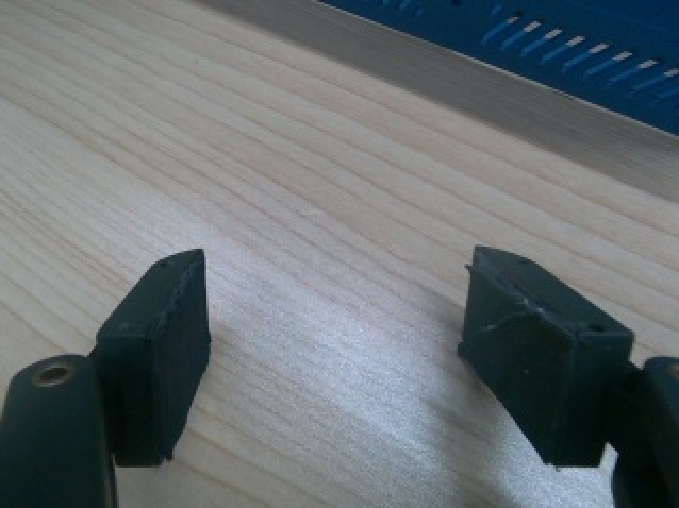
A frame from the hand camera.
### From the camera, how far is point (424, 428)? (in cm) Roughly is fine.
10

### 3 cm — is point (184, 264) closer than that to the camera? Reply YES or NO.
NO.

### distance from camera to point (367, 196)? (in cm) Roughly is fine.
13

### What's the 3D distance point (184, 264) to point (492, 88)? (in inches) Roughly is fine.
5

